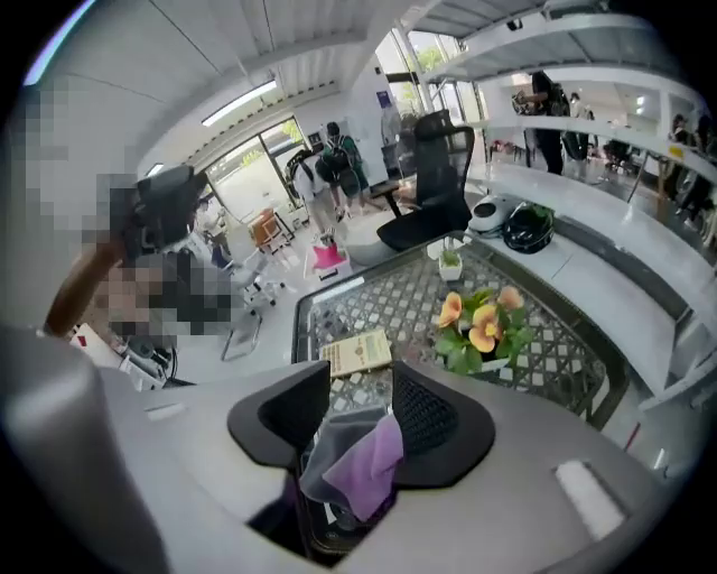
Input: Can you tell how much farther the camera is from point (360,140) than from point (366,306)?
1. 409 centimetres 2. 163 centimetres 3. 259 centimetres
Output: 3
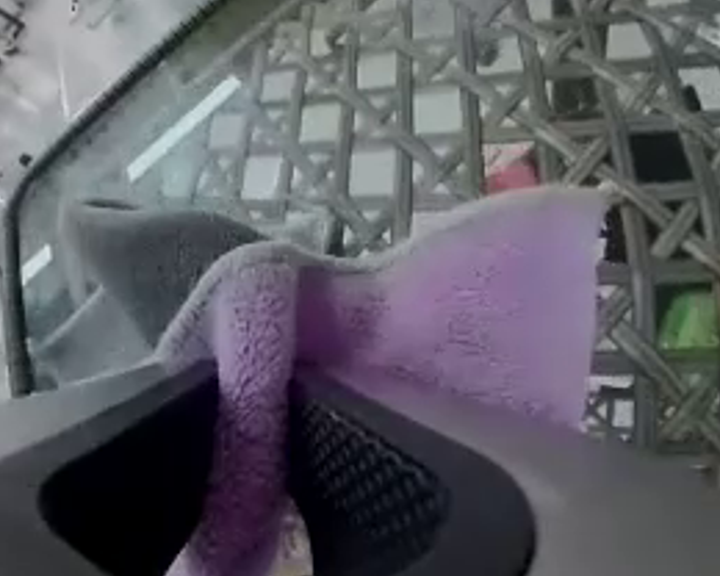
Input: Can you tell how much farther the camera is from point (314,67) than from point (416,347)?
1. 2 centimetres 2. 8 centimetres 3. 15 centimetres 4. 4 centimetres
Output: 2
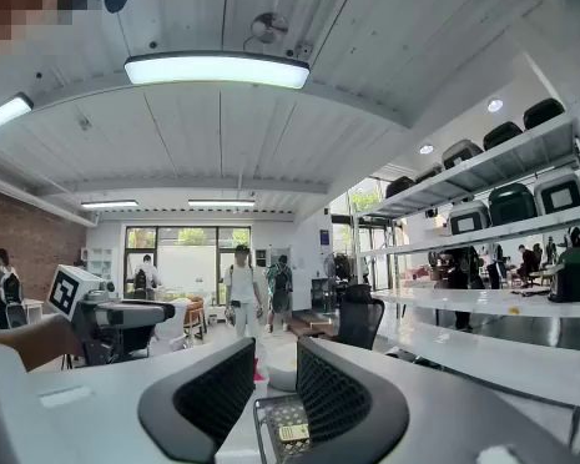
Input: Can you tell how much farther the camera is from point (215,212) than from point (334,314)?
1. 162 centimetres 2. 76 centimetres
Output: 2
